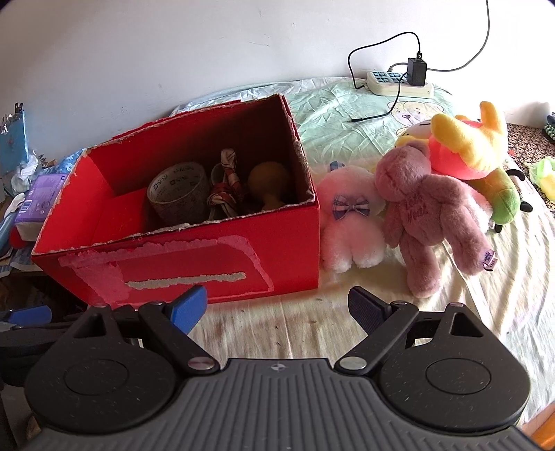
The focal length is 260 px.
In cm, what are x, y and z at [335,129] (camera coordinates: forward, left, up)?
(43.7, -10.1, 17.0)

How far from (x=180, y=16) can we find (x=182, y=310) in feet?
2.103

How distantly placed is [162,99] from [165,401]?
0.724m

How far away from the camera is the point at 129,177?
12.89 inches

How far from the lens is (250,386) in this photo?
1.92 inches

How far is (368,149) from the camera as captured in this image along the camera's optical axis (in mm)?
392

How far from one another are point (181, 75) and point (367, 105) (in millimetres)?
456

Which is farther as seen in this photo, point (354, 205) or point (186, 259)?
point (354, 205)

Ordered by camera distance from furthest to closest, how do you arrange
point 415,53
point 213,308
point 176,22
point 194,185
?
point 415,53
point 176,22
point 194,185
point 213,308

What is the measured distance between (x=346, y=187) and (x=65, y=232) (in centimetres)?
32.5

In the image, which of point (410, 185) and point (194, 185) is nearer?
point (410, 185)

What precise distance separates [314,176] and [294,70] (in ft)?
1.234

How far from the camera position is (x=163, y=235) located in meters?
0.164

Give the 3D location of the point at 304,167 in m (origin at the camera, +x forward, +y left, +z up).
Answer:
(0.183, -0.018, 0.041)

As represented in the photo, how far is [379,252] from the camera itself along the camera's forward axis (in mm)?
237

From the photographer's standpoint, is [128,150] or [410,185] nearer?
[410,185]

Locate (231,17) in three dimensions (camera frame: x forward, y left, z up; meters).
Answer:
(0.446, 0.110, 0.474)

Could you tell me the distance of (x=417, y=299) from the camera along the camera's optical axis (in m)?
0.232

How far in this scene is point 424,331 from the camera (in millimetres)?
78

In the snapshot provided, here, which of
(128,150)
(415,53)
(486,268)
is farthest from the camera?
(415,53)

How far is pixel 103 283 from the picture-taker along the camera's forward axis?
0.675 ft

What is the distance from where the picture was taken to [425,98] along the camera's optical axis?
0.493 meters

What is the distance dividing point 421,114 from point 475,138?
1.050 ft
